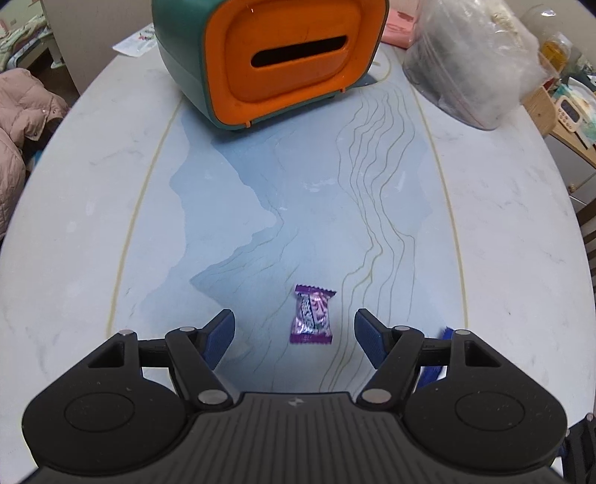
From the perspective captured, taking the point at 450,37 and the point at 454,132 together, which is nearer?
the point at 450,37

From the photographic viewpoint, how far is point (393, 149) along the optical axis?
0.872 feet

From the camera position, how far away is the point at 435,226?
0.775 ft

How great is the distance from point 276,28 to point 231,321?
0.665 ft

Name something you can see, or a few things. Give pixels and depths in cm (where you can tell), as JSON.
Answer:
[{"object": "clear plastic bag", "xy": [477, 60]}, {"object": "oval table", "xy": [503, 231], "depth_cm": 24.6}, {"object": "small purple candy", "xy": [312, 314], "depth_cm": 19.4}, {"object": "pink jacket", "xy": [19, 123]}]

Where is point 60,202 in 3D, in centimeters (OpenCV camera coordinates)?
(-23.8, -4.7, 20.5)

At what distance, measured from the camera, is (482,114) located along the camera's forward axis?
0.283m

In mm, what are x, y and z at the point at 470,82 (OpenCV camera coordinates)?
(221, -210, 253)

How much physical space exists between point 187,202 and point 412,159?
0.225 meters

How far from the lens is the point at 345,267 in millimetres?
212

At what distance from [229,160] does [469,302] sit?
252 mm

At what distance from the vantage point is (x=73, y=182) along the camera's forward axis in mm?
215

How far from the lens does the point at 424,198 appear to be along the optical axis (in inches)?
9.72

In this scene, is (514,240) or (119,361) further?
(514,240)

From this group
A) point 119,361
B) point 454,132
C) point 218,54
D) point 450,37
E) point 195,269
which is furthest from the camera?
point 454,132

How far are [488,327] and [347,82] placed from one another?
0.284 metres

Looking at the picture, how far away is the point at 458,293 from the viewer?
0.701 feet

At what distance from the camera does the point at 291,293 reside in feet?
0.657
